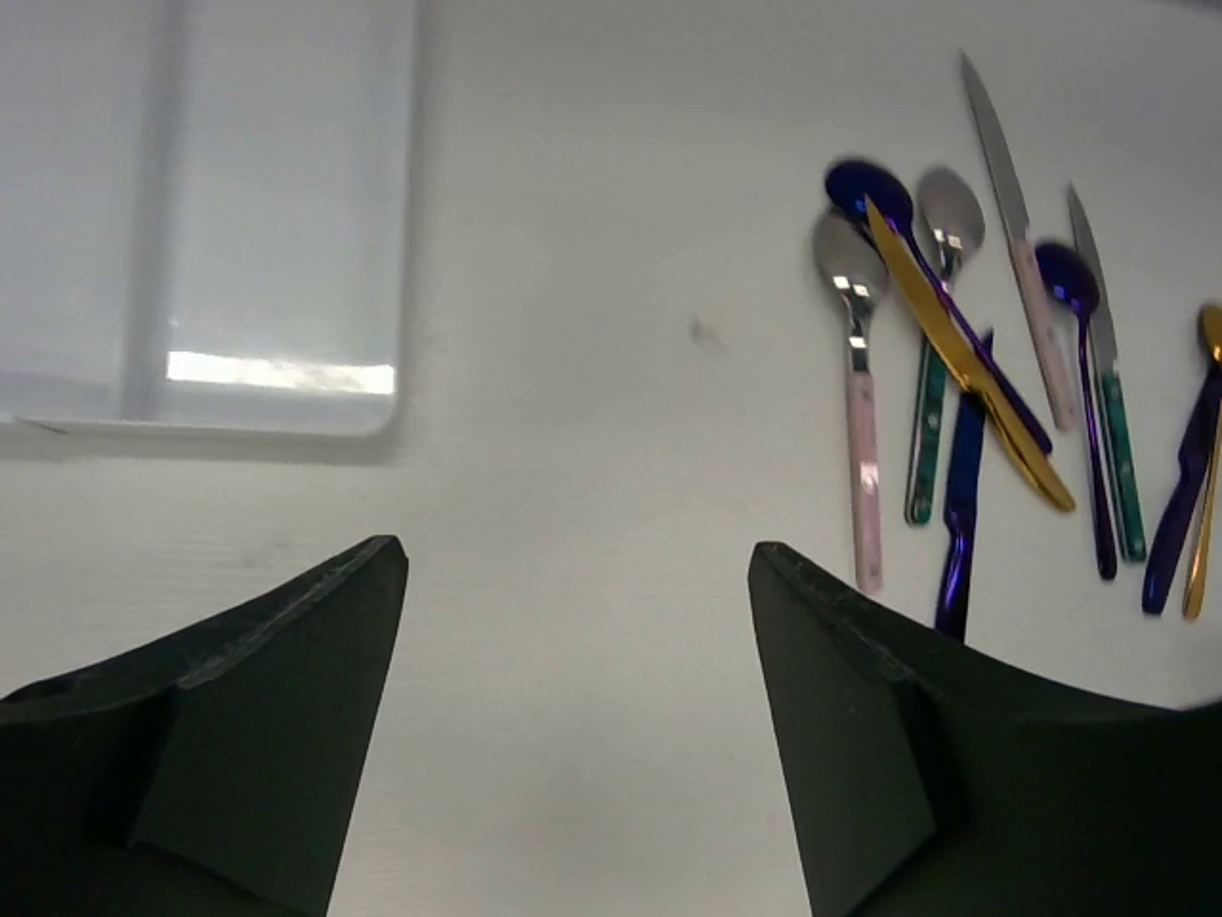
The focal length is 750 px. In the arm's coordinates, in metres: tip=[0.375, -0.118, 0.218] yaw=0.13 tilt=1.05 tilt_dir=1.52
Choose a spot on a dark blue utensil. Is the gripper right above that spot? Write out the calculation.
Dark blue utensil: pixel (854, 180)
Spot straight below the gripper: (463, 568)
Error right in the image ≈ 0.202 m
Error up in the image ≈ 0.211 m
Image right, in the arm's axes = (cos(yaw), sin(yaw)) = (cos(0.13), sin(0.13)) = (0.992, 0.130)
Image up, in the arm's axes = (-sin(yaw), cos(yaw)) = (-0.130, 0.992)
Move = error right × image right + error up × image up = 0.202 × (0.992, 0.130) + 0.211 × (-0.130, 0.992) = (0.173, 0.236) m
New position = tip + move = (0.375, -0.118) + (0.173, 0.236) = (0.548, 0.118) m
Distance to move = √(0.173² + 0.236²) = 0.293 m
Lined up (within 0.02 m)? 0.293 ≥ 0.02, so no
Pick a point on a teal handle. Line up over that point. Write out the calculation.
Teal handle: pixel (930, 386)
Spot straight below the gripper: (463, 568)
Error right in the image ≈ 0.247 m
Error up in the image ≈ 0.100 m
Image right, in the arm's axes = (cos(yaw), sin(yaw)) = (cos(0.13), sin(0.13)) = (0.992, 0.130)
Image up, in the arm's axes = (-sin(yaw), cos(yaw)) = (-0.130, 0.992)
Move = error right × image right + error up × image up = 0.247 × (0.992, 0.130) + 0.100 × (-0.130, 0.992) = (0.232, 0.131) m
New position = tip + move = (0.375, -0.118) + (0.232, 0.131) = (0.607, 0.013) m
Distance to move = √(0.232² + 0.131²) = 0.266 m
Lined up to begin with (within 0.02 m)? 0.266 ≥ 0.02, so no
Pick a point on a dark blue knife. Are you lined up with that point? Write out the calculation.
Dark blue knife: pixel (969, 425)
Spot straight below the gripper: (463, 568)
Error right in the image ≈ 0.276 m
Error up in the image ≈ 0.081 m
Image right, in the arm's axes = (cos(yaw), sin(yaw)) = (cos(0.13), sin(0.13)) = (0.992, 0.130)
Image up, in the arm's axes = (-sin(yaw), cos(yaw)) = (-0.130, 0.992)
Move = error right × image right + error up × image up = 0.276 × (0.992, 0.130) + 0.081 × (-0.130, 0.992) = (0.263, 0.116) m
New position = tip + move = (0.375, -0.118) + (0.263, 0.116) = (0.638, -0.002) m
Distance to move = √(0.263² + 0.116²) = 0.287 m
Lined up (within 0.02 m)? 0.287 ≥ 0.02, so no
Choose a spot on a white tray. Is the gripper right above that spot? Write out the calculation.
White tray: pixel (205, 151)
Spot straight below the gripper: (463, 568)
Error right in the image ≈ -0.119 m
Error up in the image ≈ 0.180 m
Image right, in the arm's axes = (cos(yaw), sin(yaw)) = (cos(0.13), sin(0.13)) = (0.992, 0.130)
Image up, in the arm's axes = (-sin(yaw), cos(yaw)) = (-0.130, 0.992)
Move = error right × image right + error up × image up = -0.119 × (0.992, 0.130) + 0.180 × (-0.130, 0.992) = (-0.141, 0.163) m
New position = tip + move = (0.375, -0.118) + (-0.141, 0.163) = (0.234, 0.045) m
Distance to move = √((-0.141)² + 0.163²) = 0.216 m
Lined up (within 0.02 m)? 0.216 ≥ 0.02, so no
